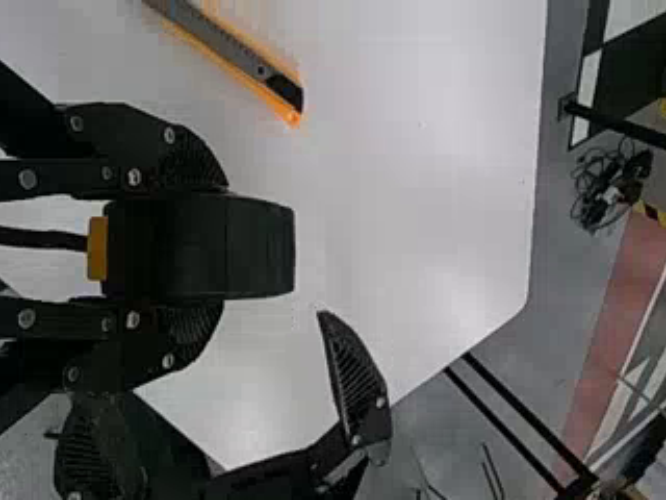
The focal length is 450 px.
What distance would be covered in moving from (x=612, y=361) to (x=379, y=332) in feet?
14.609

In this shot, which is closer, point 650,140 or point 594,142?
point 650,140

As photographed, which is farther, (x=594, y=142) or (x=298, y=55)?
(x=594, y=142)

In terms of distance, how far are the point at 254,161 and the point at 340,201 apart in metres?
0.112

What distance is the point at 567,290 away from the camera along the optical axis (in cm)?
281.1

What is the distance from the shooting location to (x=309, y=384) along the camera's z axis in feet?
2.132

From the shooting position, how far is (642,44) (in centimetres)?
182.7

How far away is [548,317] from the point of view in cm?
290.0

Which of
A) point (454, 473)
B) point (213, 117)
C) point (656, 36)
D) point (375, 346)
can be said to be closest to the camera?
point (213, 117)

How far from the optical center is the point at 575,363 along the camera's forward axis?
3.639 meters

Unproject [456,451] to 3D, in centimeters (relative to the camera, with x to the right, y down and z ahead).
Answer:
(88.9, 144.2, 316.9)

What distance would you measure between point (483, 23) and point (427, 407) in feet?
8.055

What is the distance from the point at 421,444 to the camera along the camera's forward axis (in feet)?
9.226

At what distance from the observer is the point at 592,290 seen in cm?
301.0

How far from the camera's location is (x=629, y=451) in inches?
256.66

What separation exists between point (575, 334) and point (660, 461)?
5.679m

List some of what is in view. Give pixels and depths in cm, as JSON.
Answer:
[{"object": "utility knife", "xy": [238, 61], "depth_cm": 35.2}]

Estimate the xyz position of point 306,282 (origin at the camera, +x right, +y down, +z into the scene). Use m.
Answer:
(-0.029, 0.038, 0.537)
